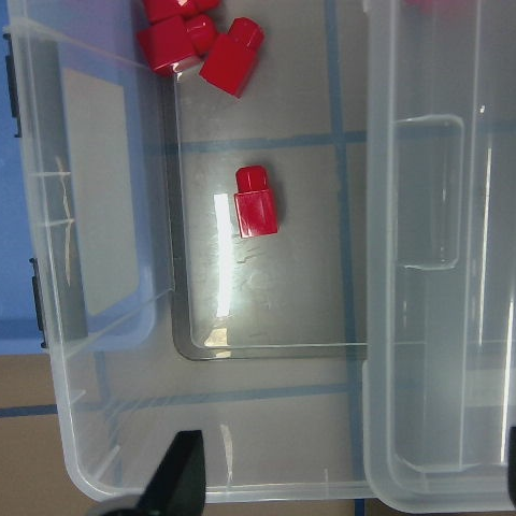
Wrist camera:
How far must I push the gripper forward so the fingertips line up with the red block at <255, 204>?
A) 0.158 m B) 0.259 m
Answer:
B
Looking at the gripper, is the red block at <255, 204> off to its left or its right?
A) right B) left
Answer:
B
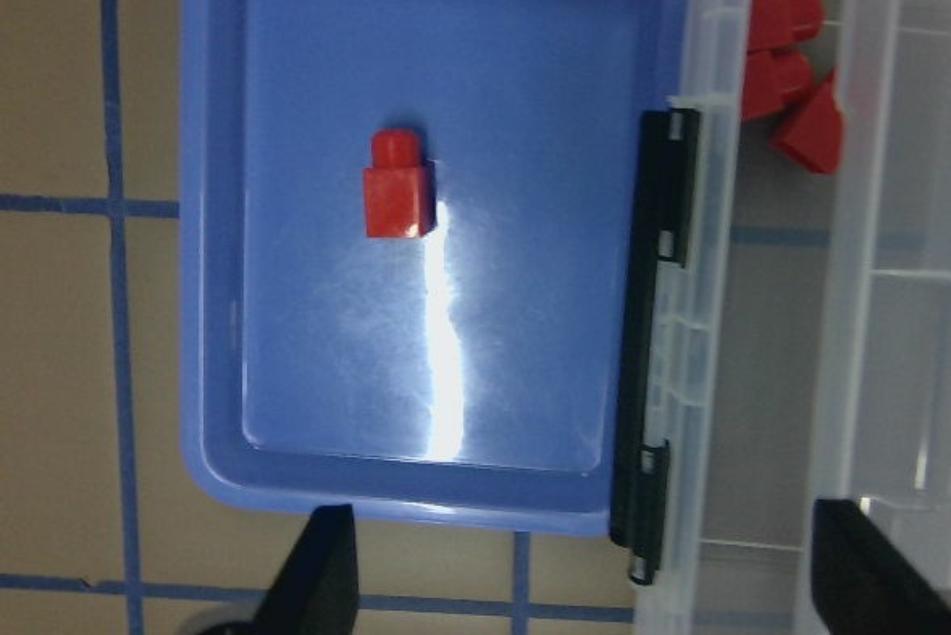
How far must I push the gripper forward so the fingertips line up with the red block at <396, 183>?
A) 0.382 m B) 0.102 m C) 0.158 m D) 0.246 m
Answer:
D
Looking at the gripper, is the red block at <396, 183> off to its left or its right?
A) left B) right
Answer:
A
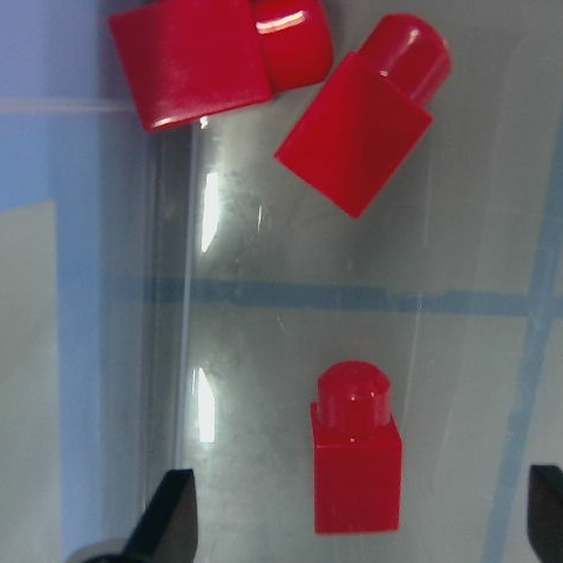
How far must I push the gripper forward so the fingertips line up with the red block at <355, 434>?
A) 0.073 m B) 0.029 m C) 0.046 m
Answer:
B
